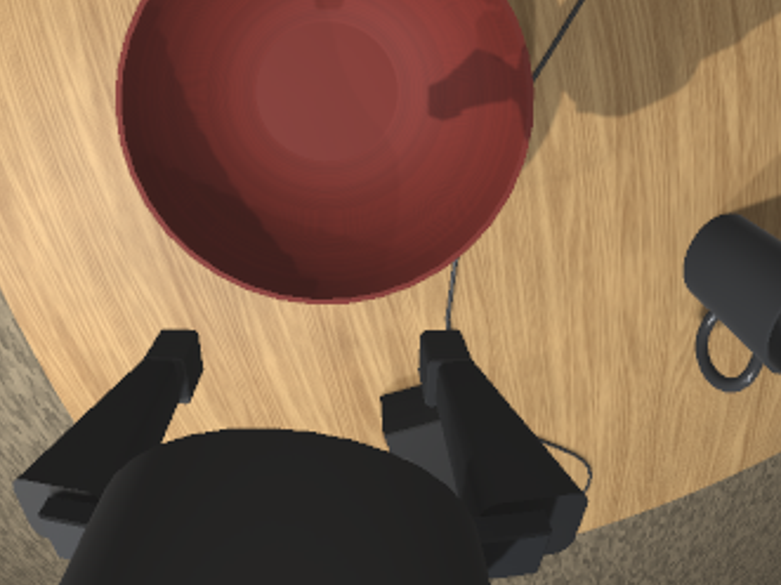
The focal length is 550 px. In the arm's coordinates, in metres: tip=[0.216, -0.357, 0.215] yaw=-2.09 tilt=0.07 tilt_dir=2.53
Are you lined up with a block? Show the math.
Block: at (416, 432)
Going straight down, the gripper lands at: (328, 176)
Gap right in the image: about 0.052 m
Gap up in the image: about -0.153 m
Image right, in the arm's axes = (cos(yaw), sin(yaw)) = (cos(-2.09), sin(-2.09)) = (-0.496, -0.868)
Image up, in the arm's axes = (-sin(yaw), cos(yaw)) = (0.868, -0.496)
Move = gap right * image right + gap up * image up = 0.052 * (-0.496, -0.868) + (-0.153) * (0.868, -0.496) = (-0.159, 0.031) m
Target = tip + move = (0.216, -0.357) + (-0.159, 0.031) = (0.057, -0.326) m
Distance to move = sqrt((-0.159)^2 + 0.031^2) = 0.162 m
Lined up (within 0.02 m)? 0.162 >= 0.02, so no
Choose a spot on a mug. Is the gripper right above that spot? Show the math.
Mug: at (753, 298)
Going straight down, the gripper lands at: (328, 176)
Gap right in the image: about 0.242 m
Gap up in the image: about -0.049 m
Image right, in the arm's axes = (cos(yaw), sin(yaw)) = (cos(-2.09), sin(-2.09)) = (-0.496, -0.868)
Image up, in the arm's axes = (-sin(yaw), cos(yaw)) = (0.868, -0.496)
Move = gap right * image right + gap up * image up = 0.242 * (-0.496, -0.868) + (-0.049) * (0.868, -0.496) = (-0.163, -0.186) m
Target = tip + move = (0.216, -0.357) + (-0.163, -0.186) = (0.053, -0.543) m
Distance to move = sqrt((-0.163)^2 + (-0.186)^2) = 0.247 m
Lined up (within 0.02 m)? 0.247 >= 0.02, so no
